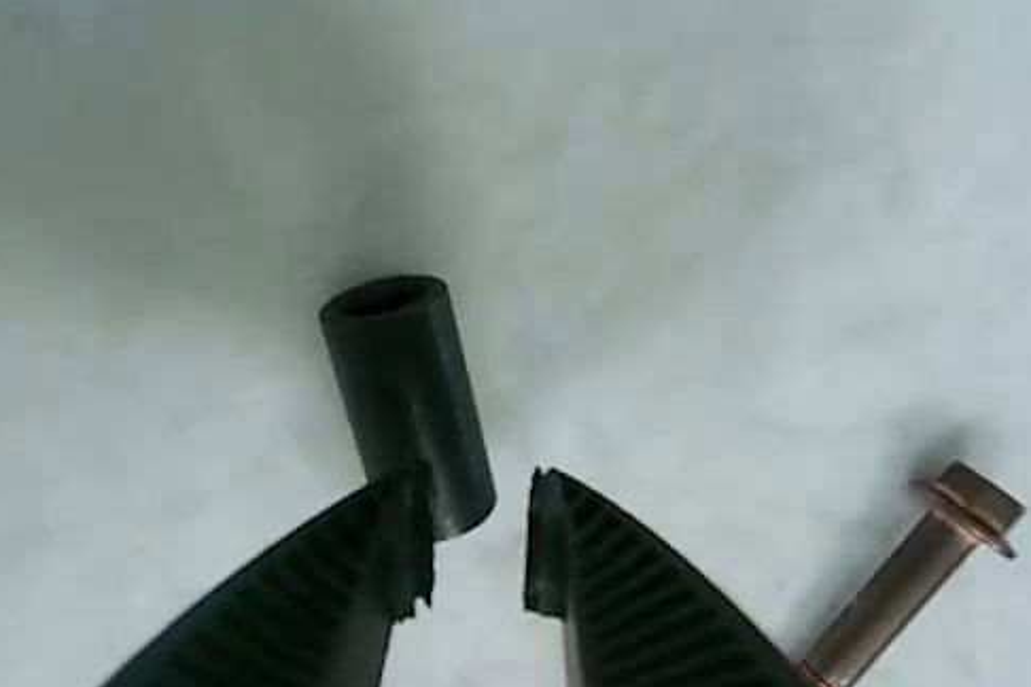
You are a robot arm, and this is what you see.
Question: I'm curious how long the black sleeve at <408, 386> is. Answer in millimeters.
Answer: 38 millimeters

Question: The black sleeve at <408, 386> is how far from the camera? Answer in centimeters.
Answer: 13.0 centimeters

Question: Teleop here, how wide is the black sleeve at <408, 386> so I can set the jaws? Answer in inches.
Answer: 0.7 inches

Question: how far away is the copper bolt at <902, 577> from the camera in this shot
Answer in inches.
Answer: 7.2 inches

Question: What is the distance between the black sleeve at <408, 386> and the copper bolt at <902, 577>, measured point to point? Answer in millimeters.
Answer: 111 millimeters

